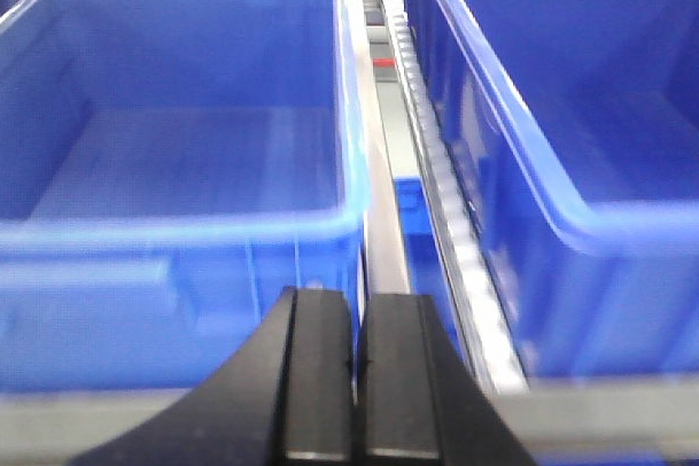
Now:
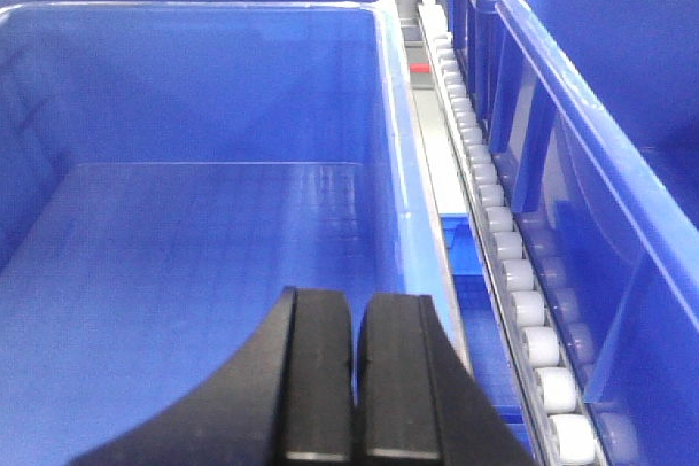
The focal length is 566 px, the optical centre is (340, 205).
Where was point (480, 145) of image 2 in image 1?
[425, 98]
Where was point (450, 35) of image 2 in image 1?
[405, 14]
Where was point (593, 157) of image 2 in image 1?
[476, 74]
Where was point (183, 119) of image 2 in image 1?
[184, 72]
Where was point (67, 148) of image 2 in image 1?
[91, 96]
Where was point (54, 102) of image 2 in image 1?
[82, 58]
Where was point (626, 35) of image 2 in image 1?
[530, 4]
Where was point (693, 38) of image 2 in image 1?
[583, 6]
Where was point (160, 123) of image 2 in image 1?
[166, 75]
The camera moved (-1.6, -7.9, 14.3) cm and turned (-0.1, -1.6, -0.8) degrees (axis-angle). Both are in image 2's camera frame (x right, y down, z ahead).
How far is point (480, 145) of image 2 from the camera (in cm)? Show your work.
Match in image 1: (425, 98)
Lens distortion: small
Without the rotation = (425, 98) rotated by (0.1, 1.6, 0.8) degrees = (443, 98)
Disparity in y = 98 - 145 = -47 px
Pixels from centre = 98 - 205 = -107 px
Depth = (focal length * move down - pixels from centre * move ahead) / disparity = (566 * (-7.9) - (-107) * 14.3) / (-47) = (-4471.4 - (-1530.1)) / (-47) = -2941.3 / (-47) = 62.6 cm
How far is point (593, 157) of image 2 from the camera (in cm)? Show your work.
Match in image 1: (476, 74)
Lens distortion: small
Without the rotation = (476, 74) rotated by (0.1, 1.6, 0.8) degrees = (495, 74)
Disparity in x = 495 - 593 = -98 px
Pixels from centre = 495 - 340 = 155 px
Depth = (focal length * move right - pixels from centre * move ahead) / disparity = (566 * (-1.6) - 155 * 14.3) / (-98) = (-905.6 - 2216.5) / (-98) = -3122.1 / (-98) = 31.9 cm
